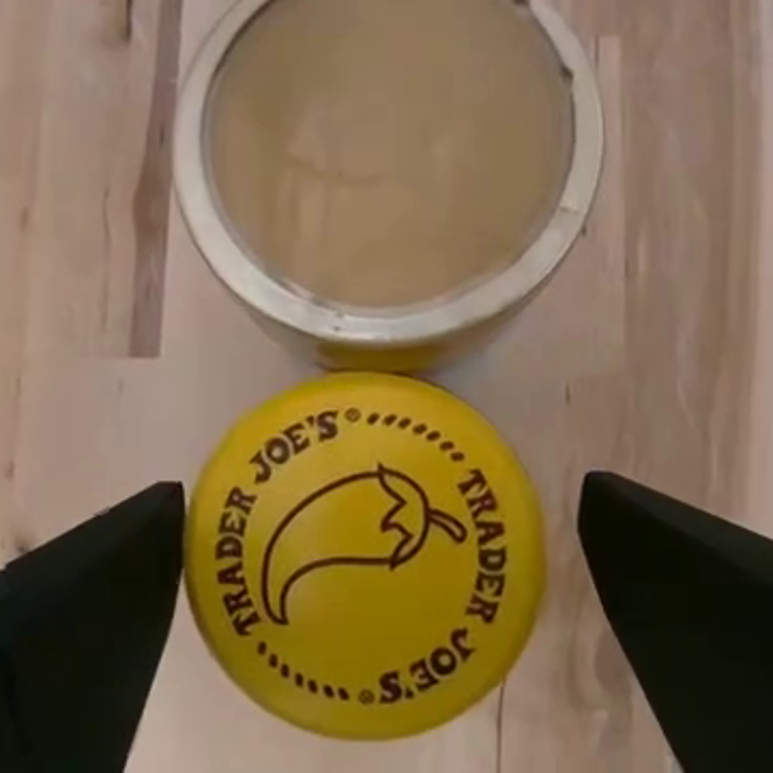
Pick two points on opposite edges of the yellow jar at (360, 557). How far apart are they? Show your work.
Real span ≈ 4.7 cm
Edge pixels: (185, 557), (544, 557)
Span in the image = 544 - 185 = 359 px
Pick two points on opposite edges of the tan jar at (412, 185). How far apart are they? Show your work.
Real span ≈ 5.5 cm
Edge pixels: (179, 185), (595, 185)
Span in the image = 595 - 179 = 416 px
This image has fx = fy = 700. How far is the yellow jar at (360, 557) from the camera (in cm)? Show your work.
Depth = focal length × real span / span in the image = 700 × 4.7 / 359 = 9.2 cm
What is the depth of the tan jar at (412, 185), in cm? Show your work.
Depth = focal length × real span / span in the image = 700 × 5.5 / 416 = 9.3 cm
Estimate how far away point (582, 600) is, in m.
0.189
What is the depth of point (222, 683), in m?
0.196
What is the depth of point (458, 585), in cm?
8.8
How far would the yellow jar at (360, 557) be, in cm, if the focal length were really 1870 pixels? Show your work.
Depth = focal length × real span / span in the image = 1870 × 4.7 / 359 = 24.5 cm
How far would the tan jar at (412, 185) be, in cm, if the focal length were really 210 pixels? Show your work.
Depth = focal length × real span / span in the image = 210 × 5.5 / 416 = 2.8 cm
